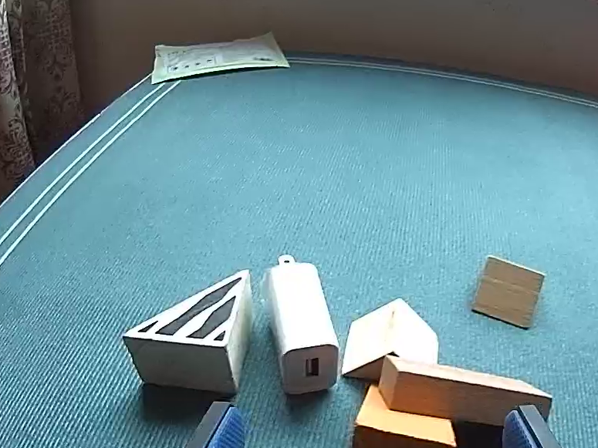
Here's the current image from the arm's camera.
- The arm must reach the striped white prism, starting from the wooden bar; which direction across the image is that, right or left?
A: left B: right
- A
- If you listed the objects in the order a Hebrew reader scans a line, which comes first, the wooden bar or the white charger?
A: the white charger B: the wooden bar
- B
- In a camera frame with z pointing forward, is the z-offset from the wooden wedge at (509,291) to the wooden bar negative or positive?
A: negative B: positive
- A
- Pulled directly away from the camera, would the wooden bar lead the way ahead of the wooden wedge at (509,291)?
A: no B: yes
- A
- Suppose the image is rotated so its left edge becomes the top edge. Would the striped white prism be above or below the pale wedge at (390,337)?
A: below B: above
- B
